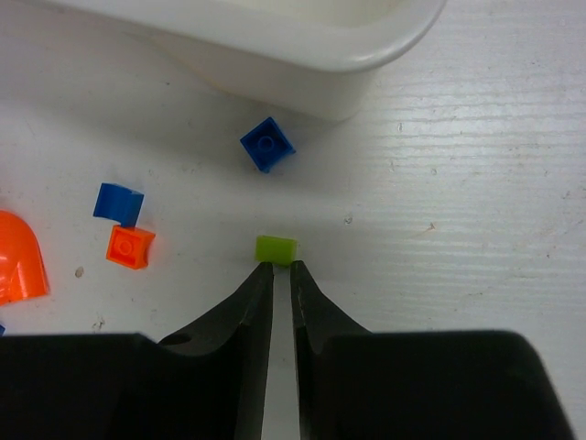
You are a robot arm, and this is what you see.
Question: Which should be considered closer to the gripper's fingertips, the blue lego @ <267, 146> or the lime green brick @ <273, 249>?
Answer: lime green brick

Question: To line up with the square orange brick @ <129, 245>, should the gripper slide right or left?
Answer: left

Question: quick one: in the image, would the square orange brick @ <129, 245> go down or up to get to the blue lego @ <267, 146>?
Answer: up

